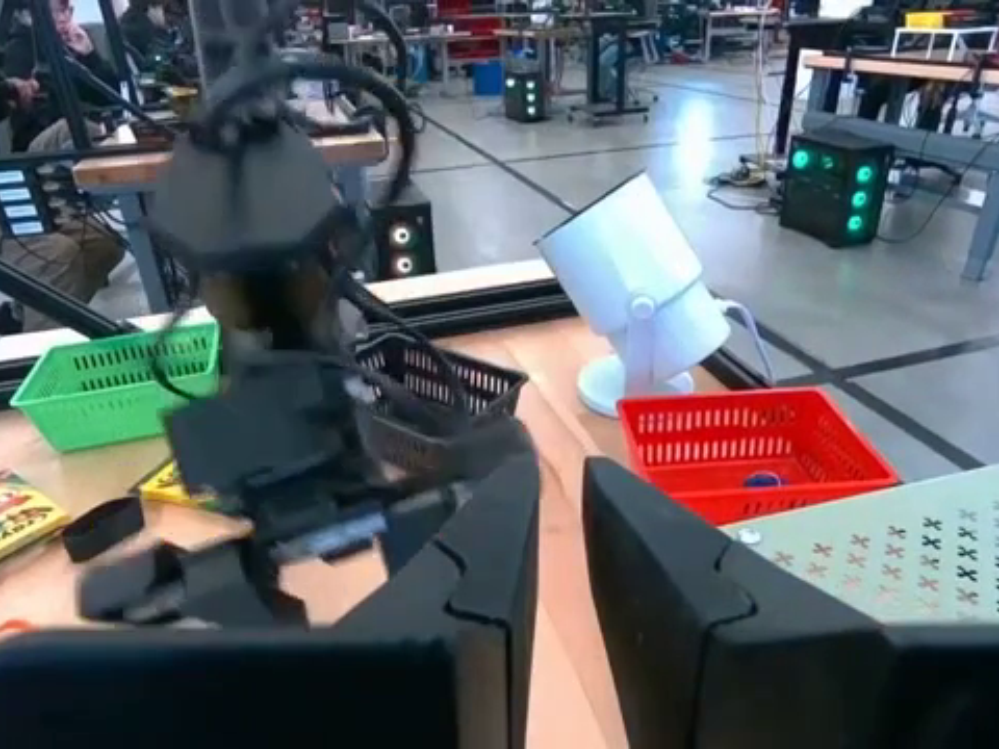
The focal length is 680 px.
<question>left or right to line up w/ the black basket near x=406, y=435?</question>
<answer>Left</answer>
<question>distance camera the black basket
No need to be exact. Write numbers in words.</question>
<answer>Forty-nine centimetres</answer>
